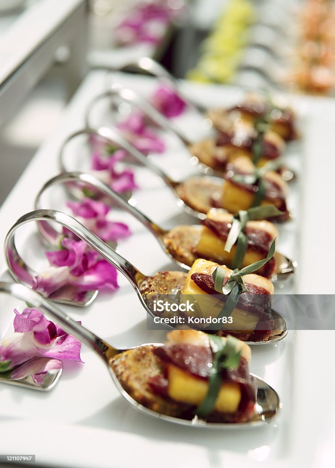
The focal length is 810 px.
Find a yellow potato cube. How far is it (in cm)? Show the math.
Location: (200, 390)
Opposite edges: (168, 380), (238, 402)
Span in pixels = sqrt((238 - 168)^2 + (402 - 380)^2) = 73 px
True span ≈ 2.7 cm
Depth = focal length * true span / span in pixels = 810 * 2.7 / 73 = 30.0 cm
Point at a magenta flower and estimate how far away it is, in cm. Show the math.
Location: (75, 270)
Opposite edges: (33, 278), (114, 268)
Span in pixels = sqrt((114 - 33)^2 + (278 - 268)^2) = 82 px
True span ≈ 3.6 cm
Depth = focal length * true span / span in pixels = 810 * 3.6 / 82 = 35.6 cm
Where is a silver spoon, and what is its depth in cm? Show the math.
Location: (109, 256)
Opposite edges: (8, 231), (284, 331)
Span in pixels = sqrt((284 - 8)^2 + (331 - 231)^2) = 294 px
True span ≈ 12.4 cm
Depth = focal length * true span / span in pixels = 810 * 12.4 / 294 = 34.2 cm
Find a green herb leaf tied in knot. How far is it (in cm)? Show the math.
Location: (219, 364)
Opposite edges: (202, 417), (231, 336)
Span in pixels = sqrt((231 - 202)^2 + (417 - 336)^2) = 86 px
True span ≈ 3.1 cm
Depth = focal length * true span / span in pixels = 810 * 3.1 / 86 = 29.2 cm
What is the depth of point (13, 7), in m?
0.442
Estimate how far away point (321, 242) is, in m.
0.398
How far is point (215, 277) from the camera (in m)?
0.328
